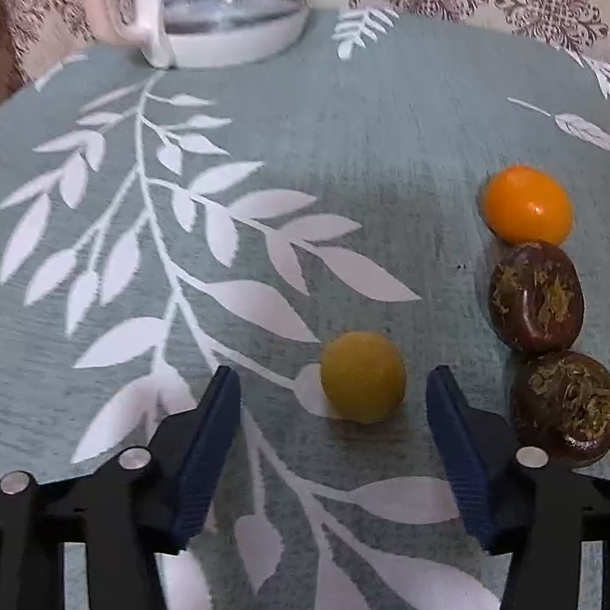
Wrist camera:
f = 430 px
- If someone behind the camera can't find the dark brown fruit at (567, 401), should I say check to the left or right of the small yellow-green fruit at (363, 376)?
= right
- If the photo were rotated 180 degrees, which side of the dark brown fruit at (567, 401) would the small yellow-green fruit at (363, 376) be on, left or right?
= right
